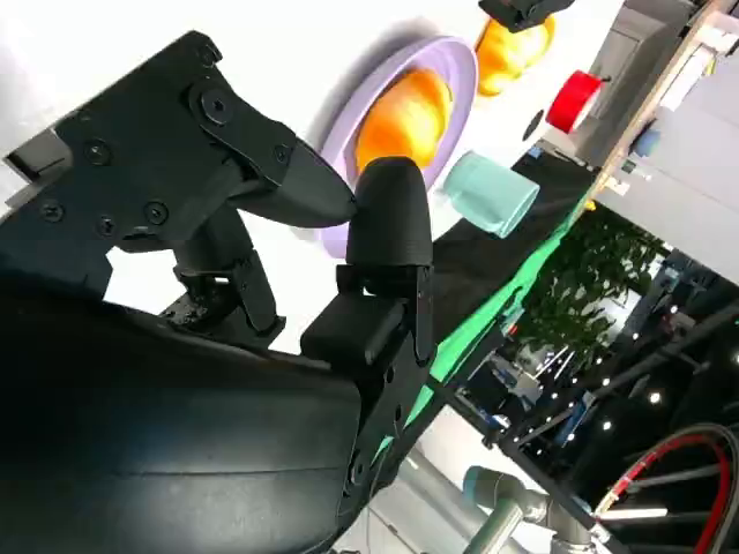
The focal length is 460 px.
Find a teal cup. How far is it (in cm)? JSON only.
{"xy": [491, 191], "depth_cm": 53.5}
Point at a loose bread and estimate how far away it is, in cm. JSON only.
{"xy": [514, 46], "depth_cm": 38.5}
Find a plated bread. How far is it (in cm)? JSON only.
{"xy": [404, 115], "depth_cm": 30.9}
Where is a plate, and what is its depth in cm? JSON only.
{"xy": [456, 64], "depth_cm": 35.9}
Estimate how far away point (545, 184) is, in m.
1.15
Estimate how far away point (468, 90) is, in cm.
38.6
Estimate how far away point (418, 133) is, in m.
0.32
